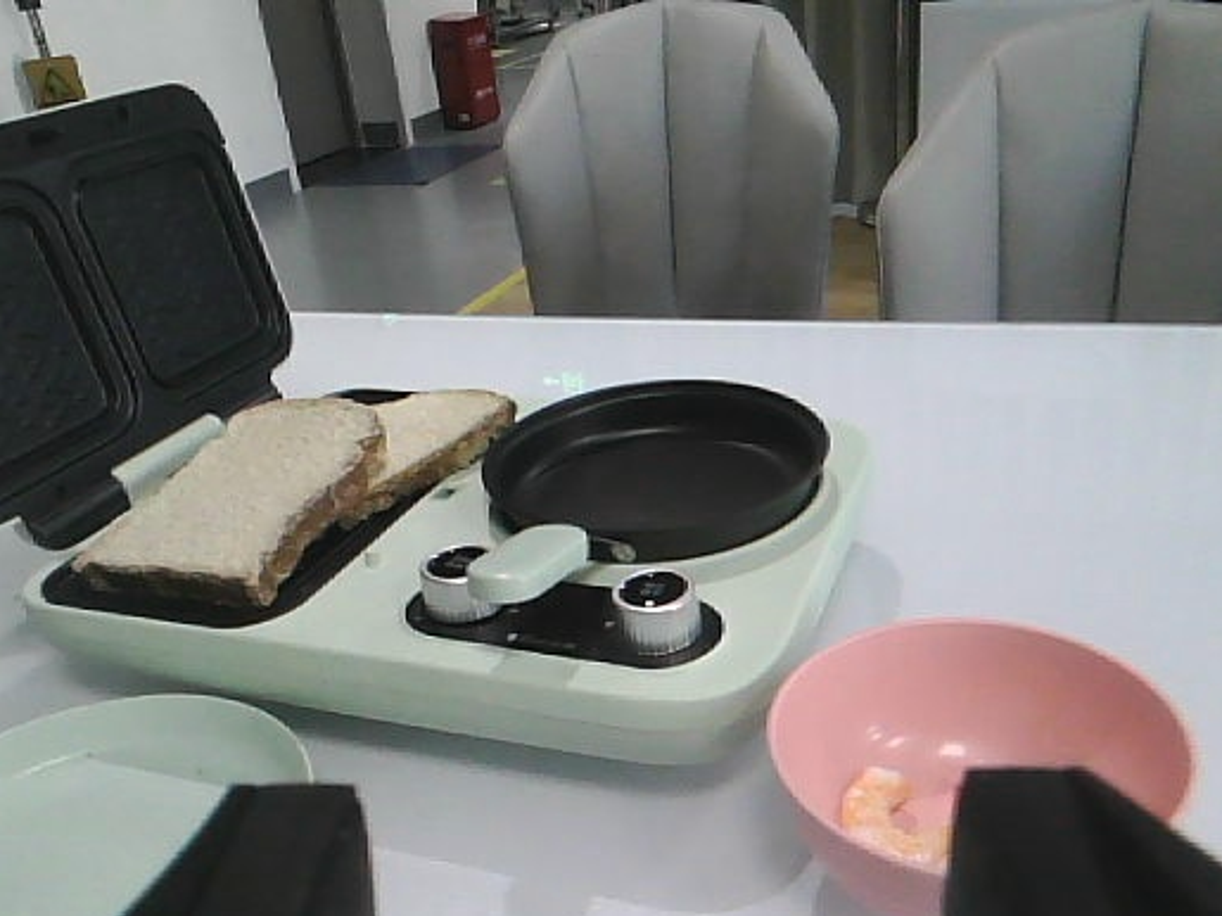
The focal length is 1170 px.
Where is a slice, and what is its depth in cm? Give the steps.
Pixel: (224, 532)
Opposite edges: (159, 592), (365, 409)
Size in the image = √((365 − 159)² + (592 − 409)²) = 276 px
Physical size ≈ 13.2 cm
Distance from the camera = focal length × physical size ÷ size in the image = 1170 × 13.2 ÷ 276 = 56.0 cm
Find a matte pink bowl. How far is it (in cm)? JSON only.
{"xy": [931, 701], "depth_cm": 43.3}
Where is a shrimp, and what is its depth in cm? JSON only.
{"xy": [872, 800], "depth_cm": 41.3}
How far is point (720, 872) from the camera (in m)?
0.42
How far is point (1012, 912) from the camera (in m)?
0.09
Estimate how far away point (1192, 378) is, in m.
0.75
